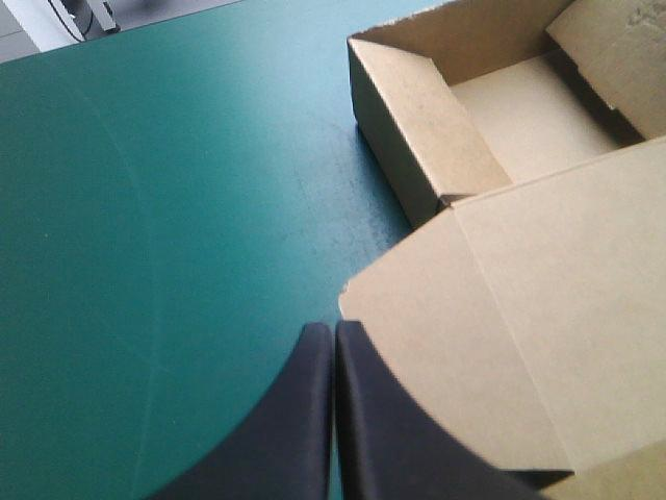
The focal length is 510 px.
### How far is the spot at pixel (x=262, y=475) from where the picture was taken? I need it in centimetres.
6.3 cm

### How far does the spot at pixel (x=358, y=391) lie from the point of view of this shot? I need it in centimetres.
8.5 cm

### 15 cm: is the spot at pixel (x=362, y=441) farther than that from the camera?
No

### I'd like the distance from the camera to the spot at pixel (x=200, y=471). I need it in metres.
0.064 m

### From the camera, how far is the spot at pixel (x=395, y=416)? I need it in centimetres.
7.8 cm

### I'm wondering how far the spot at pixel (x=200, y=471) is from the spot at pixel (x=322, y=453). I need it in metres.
0.016 m

